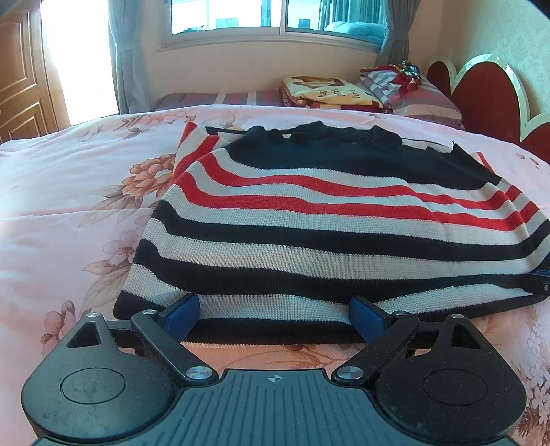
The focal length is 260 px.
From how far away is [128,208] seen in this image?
0.22 meters

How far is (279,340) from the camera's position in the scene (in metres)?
0.14

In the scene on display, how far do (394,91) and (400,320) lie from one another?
1403 millimetres

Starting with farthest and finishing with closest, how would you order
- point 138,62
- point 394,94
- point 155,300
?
point 138,62 → point 394,94 → point 155,300

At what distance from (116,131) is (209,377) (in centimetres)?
45.2

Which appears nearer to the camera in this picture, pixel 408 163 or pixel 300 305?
pixel 300 305

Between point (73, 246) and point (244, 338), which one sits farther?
point (73, 246)

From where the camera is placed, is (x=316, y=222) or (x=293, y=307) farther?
(x=316, y=222)

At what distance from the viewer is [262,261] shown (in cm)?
15.6

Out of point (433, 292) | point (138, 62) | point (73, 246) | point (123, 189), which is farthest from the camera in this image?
point (138, 62)

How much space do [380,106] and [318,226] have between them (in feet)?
4.12

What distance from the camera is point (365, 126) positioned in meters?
0.37

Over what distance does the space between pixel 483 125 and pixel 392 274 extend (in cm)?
156.6

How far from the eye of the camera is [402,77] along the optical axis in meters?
1.08

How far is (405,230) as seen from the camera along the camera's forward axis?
0.573 feet

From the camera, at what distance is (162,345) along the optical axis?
0.07 m

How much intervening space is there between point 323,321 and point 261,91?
176.1 centimetres

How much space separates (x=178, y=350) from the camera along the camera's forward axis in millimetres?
72

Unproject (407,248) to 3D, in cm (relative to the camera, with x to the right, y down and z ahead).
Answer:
(9.5, 0.7, 16.9)

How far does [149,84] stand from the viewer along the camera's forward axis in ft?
4.73

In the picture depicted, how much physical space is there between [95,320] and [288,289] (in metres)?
0.11

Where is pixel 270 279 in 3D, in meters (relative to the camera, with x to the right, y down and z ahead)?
(-0.004, 0.025, 0.152)

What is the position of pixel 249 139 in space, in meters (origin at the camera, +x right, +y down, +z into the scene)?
(-0.030, -0.108, 0.266)
